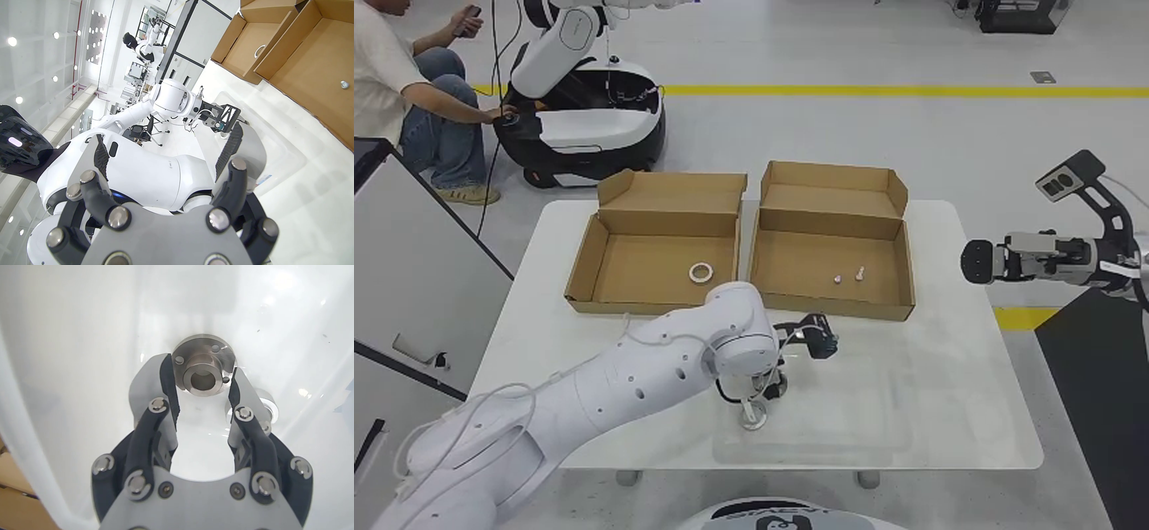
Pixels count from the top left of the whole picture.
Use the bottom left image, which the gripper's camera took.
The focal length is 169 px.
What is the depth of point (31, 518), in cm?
27.1
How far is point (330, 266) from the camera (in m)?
0.106
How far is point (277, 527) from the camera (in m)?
0.049
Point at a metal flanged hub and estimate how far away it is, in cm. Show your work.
Position in the image: (201, 367)
Endpoints: (189, 392), (214, 336)
Span in the image = sqrt((214 - 189)**2 + (392 - 336)**2) = 61 px
Real span ~ 4.8 cm
Distance = focal length * real span / span in the image = 169 * 4.8 / 61 = 13.3 cm
